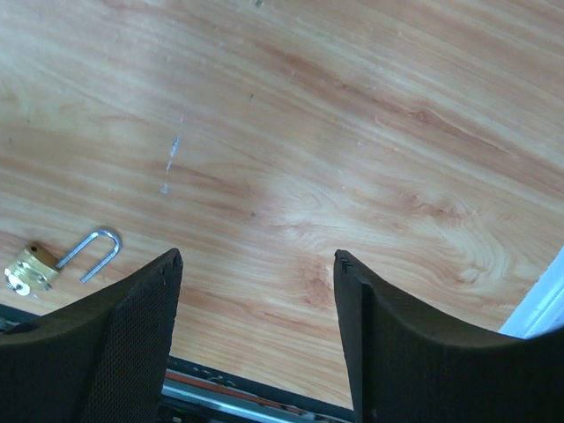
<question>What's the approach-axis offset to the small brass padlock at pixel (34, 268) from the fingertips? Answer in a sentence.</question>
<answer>Along where the gripper points, the separation between its tips and the small brass padlock at pixel (34, 268) is 67 millimeters.</answer>
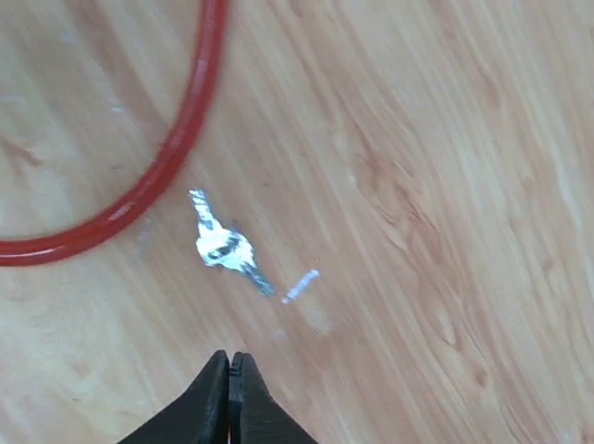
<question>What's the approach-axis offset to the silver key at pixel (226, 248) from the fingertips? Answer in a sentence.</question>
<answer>Along where the gripper points, the separation between its tips and the silver key at pixel (226, 248) is 122 millimeters.</answer>
